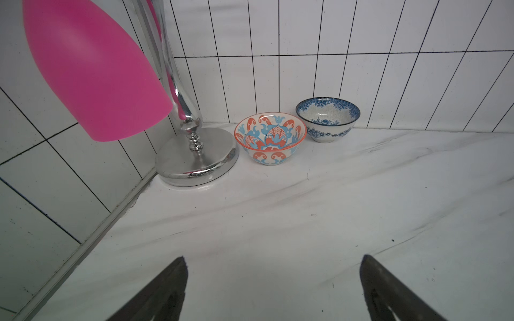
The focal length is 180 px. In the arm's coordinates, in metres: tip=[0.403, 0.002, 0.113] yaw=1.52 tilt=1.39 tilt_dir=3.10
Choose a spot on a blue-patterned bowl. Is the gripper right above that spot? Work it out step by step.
Blue-patterned bowl: at (329, 116)
Going straight down, the gripper lands at: (269, 320)
Gap right in the image ≈ 0.132 m
Gap up in the image ≈ 0.310 m
Image right, in the arm's axes = (cos(yaw), sin(yaw)) = (cos(1.52), sin(1.52)) = (0.051, 0.999)
Image up, in the arm's axes = (-sin(yaw), cos(yaw)) = (-0.999, 0.051)
Move = gap right × image right + gap up × image up = 0.132 × (0.051, 0.999) + 0.310 × (-0.999, 0.051) = (-0.303, 0.148) m
New position = tip + move = (0.403, 0.002) + (-0.303, 0.148) = (0.100, 0.150) m
Distance to move = √((-0.303)² + 0.148²) = 0.337 m
Lined up (within 0.02 m)? 0.337 ≥ 0.02, so no
